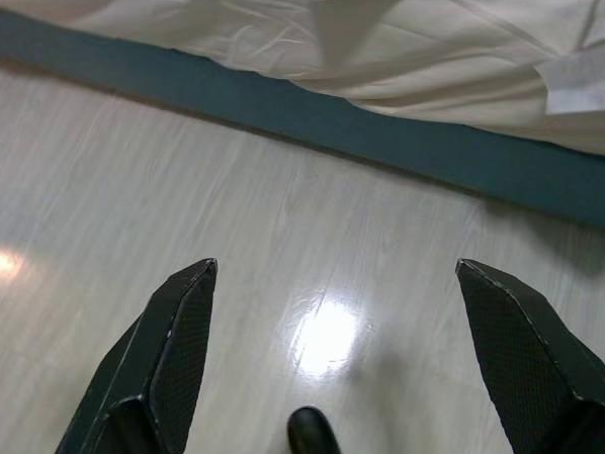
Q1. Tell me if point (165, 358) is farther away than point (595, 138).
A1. Nope

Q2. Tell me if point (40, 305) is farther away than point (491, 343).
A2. Yep

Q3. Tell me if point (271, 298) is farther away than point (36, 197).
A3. Nope

